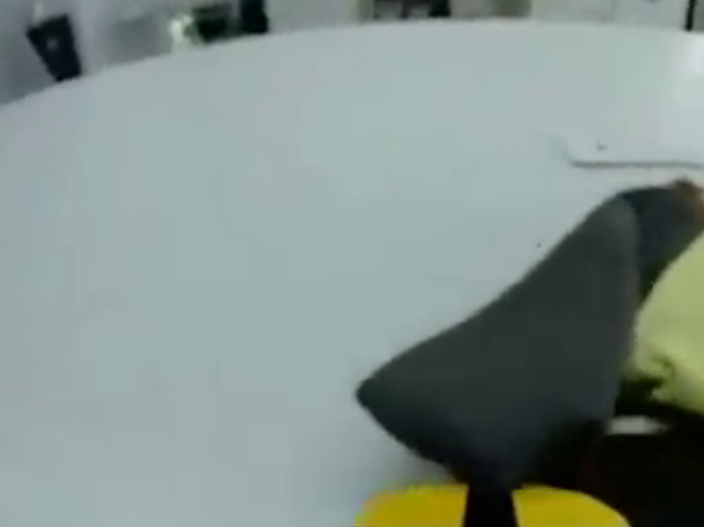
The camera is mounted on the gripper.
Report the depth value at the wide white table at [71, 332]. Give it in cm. 28.0 cm
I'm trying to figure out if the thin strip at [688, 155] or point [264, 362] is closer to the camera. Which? point [264, 362]
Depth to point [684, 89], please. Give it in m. 0.487 m
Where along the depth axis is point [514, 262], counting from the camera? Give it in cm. 27.0 cm
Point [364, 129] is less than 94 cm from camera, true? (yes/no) yes
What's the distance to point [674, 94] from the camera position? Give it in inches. 18.5 in
